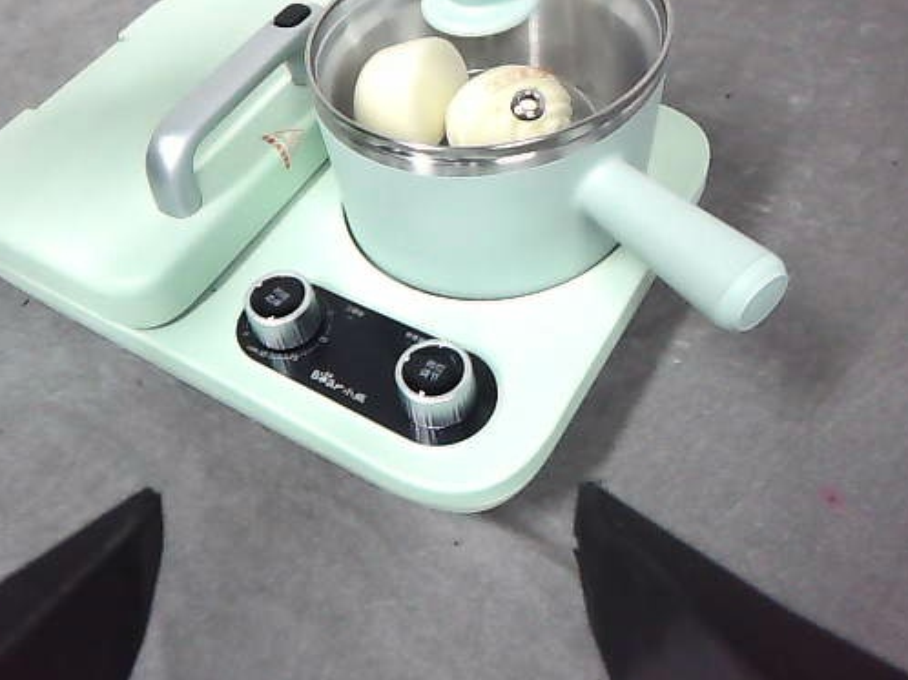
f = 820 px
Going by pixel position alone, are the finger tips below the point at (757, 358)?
yep
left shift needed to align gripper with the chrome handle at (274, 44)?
yep
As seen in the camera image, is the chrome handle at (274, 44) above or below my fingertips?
above
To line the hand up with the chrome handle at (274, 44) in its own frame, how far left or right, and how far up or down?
left by 0.045 m; up by 0.050 m
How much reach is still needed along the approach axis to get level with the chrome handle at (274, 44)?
0.328 m
